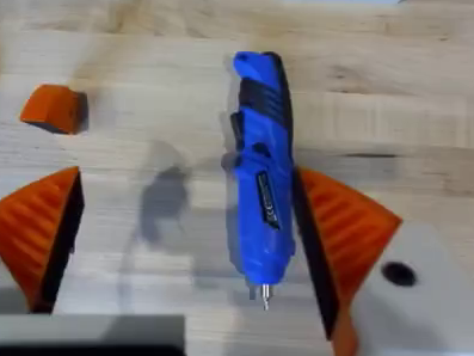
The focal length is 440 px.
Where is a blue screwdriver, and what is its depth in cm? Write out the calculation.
Pixel: (262, 120)
Edge pixels: (259, 52), (266, 308)
Size in the image = sqrt((266 - 259)^2 + (308 - 52)^2) = 256 px
True size ≈ 23.2 cm
Depth = focal length * true size / size in the image = 440 * 23.2 / 256 = 39.9 cm
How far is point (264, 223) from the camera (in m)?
0.37
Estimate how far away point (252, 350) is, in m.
0.40
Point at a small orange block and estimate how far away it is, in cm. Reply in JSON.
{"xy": [51, 111], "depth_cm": 34.8}
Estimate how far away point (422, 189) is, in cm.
40.7
